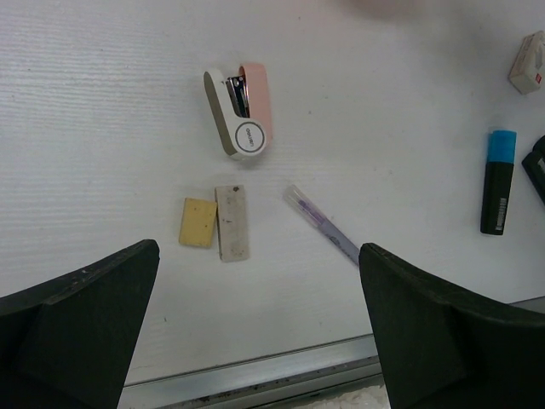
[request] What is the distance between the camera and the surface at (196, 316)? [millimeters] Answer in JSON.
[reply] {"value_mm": 243}
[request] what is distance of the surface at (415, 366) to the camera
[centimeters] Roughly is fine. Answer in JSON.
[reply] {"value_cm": 9}
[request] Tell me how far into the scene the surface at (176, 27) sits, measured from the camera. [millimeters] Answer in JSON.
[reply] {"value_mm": 232}
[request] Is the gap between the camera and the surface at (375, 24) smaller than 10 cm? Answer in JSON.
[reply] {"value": false}
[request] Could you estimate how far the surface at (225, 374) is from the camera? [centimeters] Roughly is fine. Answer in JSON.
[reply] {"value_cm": 25}
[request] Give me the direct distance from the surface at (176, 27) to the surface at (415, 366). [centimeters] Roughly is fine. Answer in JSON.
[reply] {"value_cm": 24}
